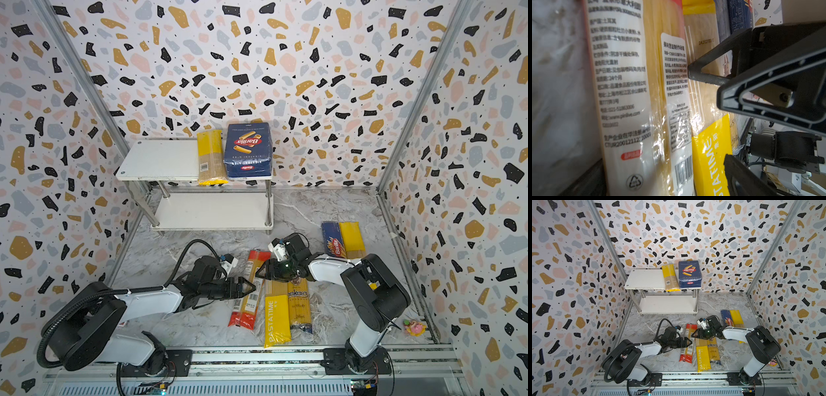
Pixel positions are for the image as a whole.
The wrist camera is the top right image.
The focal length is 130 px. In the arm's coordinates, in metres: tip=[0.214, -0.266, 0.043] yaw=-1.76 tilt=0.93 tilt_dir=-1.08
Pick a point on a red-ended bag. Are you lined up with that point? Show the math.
Red-ended bag: at (625, 72)
Spot straight below the gripper: (660, 163)
Error right in the image ~ -0.029 m
Error up in the image ~ 0.063 m
Image right, in the arm's axes = (cos(yaw), sin(yaw)) = (cos(-1.76), sin(-1.76)) = (-0.188, -0.982)
Image up, in the arm's axes = (-sin(yaw), cos(yaw)) = (0.982, -0.188)
Move = error right * image right + error up * image up = -0.029 * (-0.188, -0.982) + 0.063 * (0.982, -0.188) = (0.067, 0.017) m
Target = tip + move = (0.214, -0.266) + (0.067, 0.017) = (0.281, -0.249) m
Distance to move = sqrt(0.067**2 + 0.017**2) = 0.069 m
Lined up (within 0.02 m)? 0.069 >= 0.02, so no
